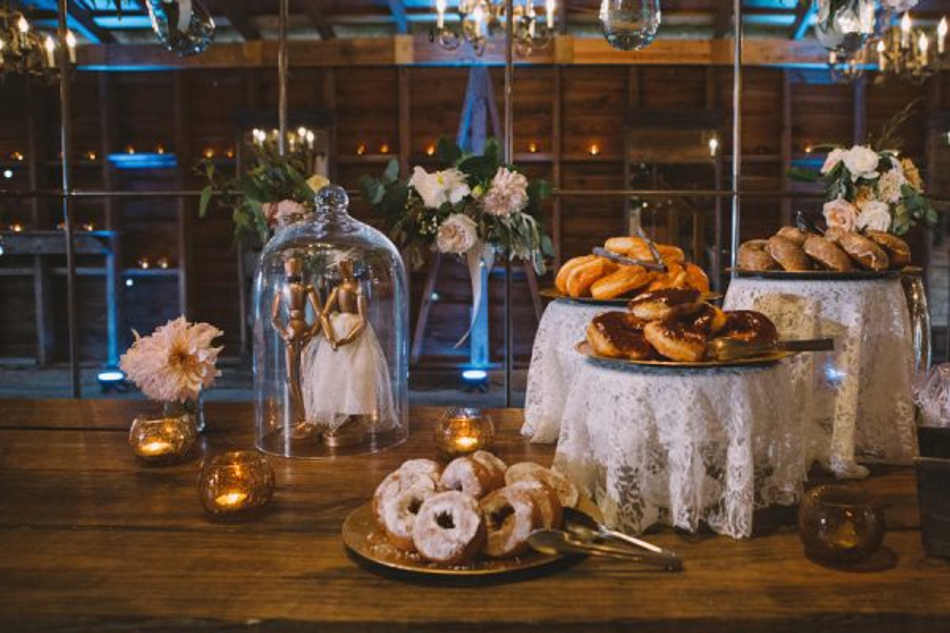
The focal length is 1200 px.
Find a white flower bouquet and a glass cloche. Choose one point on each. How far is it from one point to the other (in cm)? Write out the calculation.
White flower bouquet: pixel (463, 208), depth ~ 196.9 cm
Glass cloche: pixel (330, 337), depth ~ 180.4 cm
Offset across the image ~ 28.9 cm
Depth offset = 196.9 - 180.4 = 16.5 cm
Total distance = sqrt(offset across the image**2 + depth offset**2) = sqrt(28.9**2 + 16.5**2) = 33.3 cm
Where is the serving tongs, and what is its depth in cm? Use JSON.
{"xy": [763, 348], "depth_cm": 152.1}
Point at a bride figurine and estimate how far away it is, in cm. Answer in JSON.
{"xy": [347, 367], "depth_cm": 180.3}
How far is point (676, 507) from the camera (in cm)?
147.1
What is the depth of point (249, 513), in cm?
152.6
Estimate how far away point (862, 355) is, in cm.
174.5
